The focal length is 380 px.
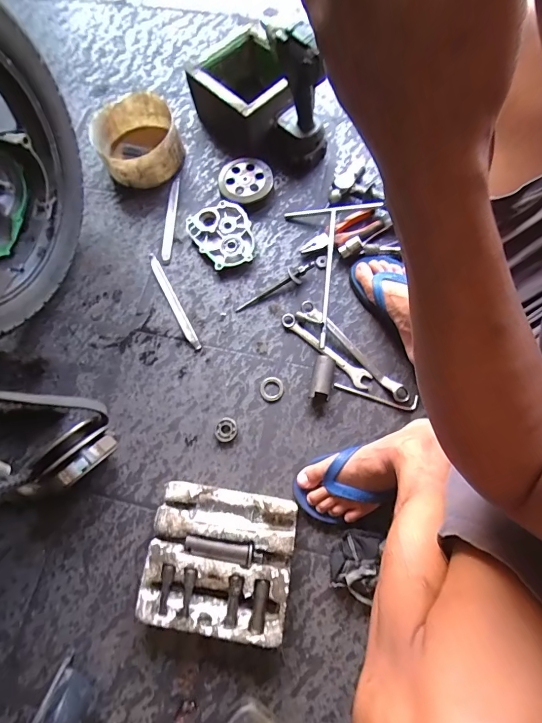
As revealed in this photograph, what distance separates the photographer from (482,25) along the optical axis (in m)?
0.14

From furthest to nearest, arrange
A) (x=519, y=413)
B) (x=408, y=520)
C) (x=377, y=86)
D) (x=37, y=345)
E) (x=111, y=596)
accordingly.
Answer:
(x=37, y=345), (x=111, y=596), (x=408, y=520), (x=519, y=413), (x=377, y=86)

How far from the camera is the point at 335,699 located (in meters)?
0.55

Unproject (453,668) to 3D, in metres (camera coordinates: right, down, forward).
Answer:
(0.117, 0.197, 0.246)

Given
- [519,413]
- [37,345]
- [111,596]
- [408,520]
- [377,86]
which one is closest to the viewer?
[377,86]

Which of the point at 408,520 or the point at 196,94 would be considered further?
the point at 196,94

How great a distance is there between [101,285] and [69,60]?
654 millimetres

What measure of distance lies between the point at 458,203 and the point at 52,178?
29.15 inches

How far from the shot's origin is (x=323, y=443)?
65.1 cm

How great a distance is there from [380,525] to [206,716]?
0.36 m

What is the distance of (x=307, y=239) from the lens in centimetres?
75.5

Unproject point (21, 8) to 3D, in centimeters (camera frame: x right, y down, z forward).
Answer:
(-79.1, -112.1, 117.2)

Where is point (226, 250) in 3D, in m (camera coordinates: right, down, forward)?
(-0.088, -0.220, 0.739)

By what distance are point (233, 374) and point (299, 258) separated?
10.46 inches

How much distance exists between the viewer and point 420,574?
1.034 ft

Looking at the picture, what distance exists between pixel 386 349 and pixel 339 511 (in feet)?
0.96

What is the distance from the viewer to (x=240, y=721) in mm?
488

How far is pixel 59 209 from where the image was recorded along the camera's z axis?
69.3cm

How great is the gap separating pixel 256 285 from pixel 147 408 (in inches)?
12.10

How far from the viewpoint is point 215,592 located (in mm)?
580

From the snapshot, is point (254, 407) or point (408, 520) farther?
point (254, 407)

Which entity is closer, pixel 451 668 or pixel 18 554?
pixel 451 668

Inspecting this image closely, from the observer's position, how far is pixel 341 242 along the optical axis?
0.73 m
